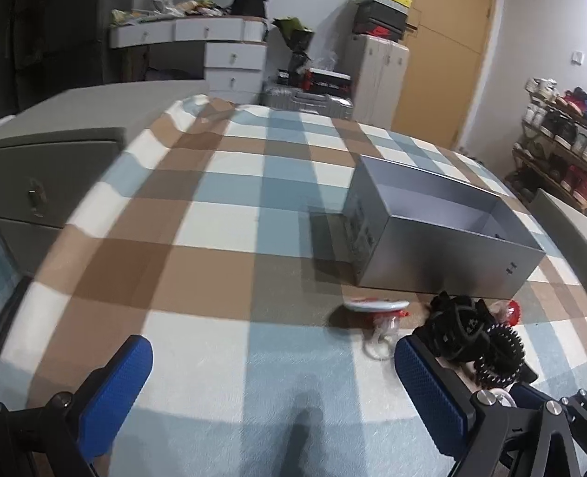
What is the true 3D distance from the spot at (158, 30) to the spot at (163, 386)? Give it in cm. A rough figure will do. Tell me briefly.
The estimated distance from the spot at (163, 386) to the spot at (158, 30) is 181 centimetres.

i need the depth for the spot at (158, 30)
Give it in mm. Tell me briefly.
From the viewpoint of this photo, the spot at (158, 30) is 1191 millimetres away.

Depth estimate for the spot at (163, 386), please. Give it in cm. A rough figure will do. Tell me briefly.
From where the picture was taken, the spot at (163, 386) is about 12 centimetres away.

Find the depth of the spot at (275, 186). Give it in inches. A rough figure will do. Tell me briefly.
Measured from the camera, the spot at (275, 186) is 12 inches away.

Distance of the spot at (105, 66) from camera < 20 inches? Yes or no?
No.

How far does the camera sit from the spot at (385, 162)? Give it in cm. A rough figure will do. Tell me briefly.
The camera sees the spot at (385, 162) at a depth of 25 centimetres.

